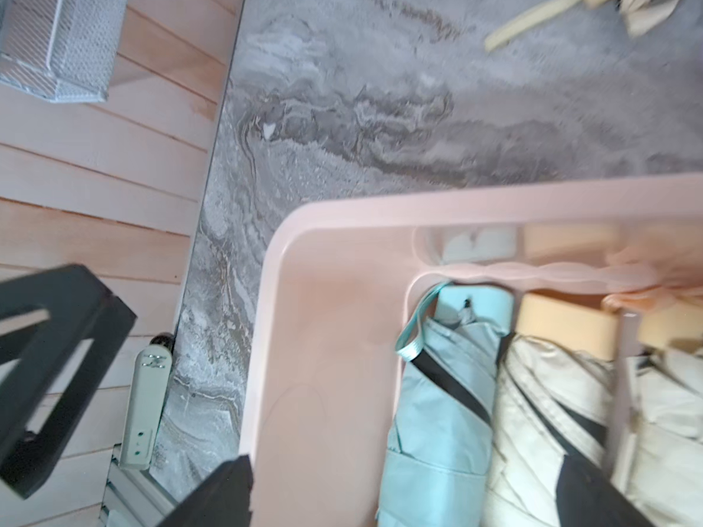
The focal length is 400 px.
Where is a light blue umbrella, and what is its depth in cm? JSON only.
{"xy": [440, 438], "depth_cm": 21.0}
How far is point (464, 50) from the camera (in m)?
0.313
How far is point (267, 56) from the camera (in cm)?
46.3
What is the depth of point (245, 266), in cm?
43.2
